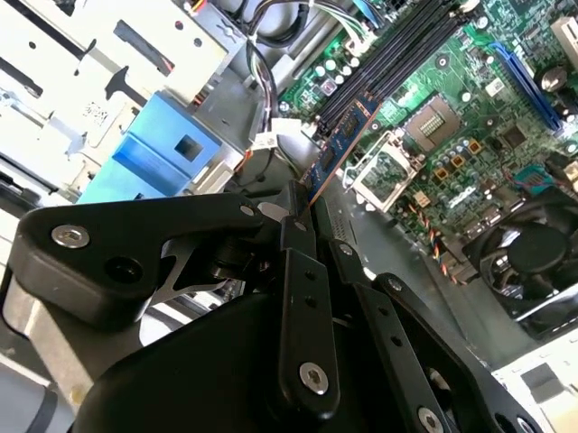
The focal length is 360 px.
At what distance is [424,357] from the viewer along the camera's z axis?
3.80 inches

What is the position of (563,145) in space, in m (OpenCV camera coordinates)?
(0.264, -0.068, 0.340)

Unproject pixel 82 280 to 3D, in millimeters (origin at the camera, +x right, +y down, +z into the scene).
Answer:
(-37, 12, 63)

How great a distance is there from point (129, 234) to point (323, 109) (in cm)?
26.4

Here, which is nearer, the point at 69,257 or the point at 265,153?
the point at 69,257

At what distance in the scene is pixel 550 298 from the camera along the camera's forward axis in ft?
0.824

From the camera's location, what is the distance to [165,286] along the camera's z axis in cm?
9.1

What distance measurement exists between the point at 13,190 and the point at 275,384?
20.1cm

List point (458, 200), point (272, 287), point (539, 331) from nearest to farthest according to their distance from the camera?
point (272, 287) → point (539, 331) → point (458, 200)

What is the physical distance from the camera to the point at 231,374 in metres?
0.064

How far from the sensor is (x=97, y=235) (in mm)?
73

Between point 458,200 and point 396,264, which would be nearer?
point 396,264

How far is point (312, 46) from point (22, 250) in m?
0.289

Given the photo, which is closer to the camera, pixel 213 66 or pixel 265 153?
pixel 213 66

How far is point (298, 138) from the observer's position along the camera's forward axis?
1.103ft

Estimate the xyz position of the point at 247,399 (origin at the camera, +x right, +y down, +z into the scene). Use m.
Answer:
(-0.007, 0.032, 0.062)

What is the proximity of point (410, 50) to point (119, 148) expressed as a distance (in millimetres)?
239

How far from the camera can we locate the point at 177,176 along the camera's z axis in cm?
18.8

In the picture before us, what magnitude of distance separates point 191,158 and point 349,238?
13.4cm

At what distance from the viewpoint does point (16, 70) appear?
0.548ft

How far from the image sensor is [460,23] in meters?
0.279

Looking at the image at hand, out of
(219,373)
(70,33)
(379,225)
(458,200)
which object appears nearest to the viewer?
(219,373)

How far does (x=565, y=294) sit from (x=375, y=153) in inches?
7.17
